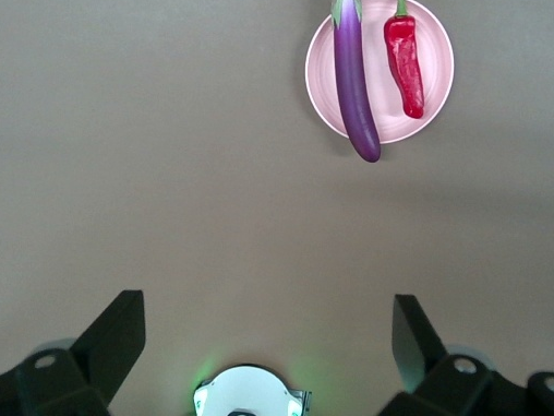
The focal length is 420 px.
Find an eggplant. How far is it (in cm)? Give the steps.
Location: (356, 78)
Opposite edges: (334, 65), (363, 62)
Size in the image = sqrt((363 - 334)**2 + (65 - 62)**2) = 29 px
True size ~ 3.6 cm
Depth = focal length * true size / size in the image = 420 * 3.6 / 29 = 52.1 cm
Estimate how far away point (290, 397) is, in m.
0.728
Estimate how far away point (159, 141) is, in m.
0.629
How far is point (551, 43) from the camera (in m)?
0.575
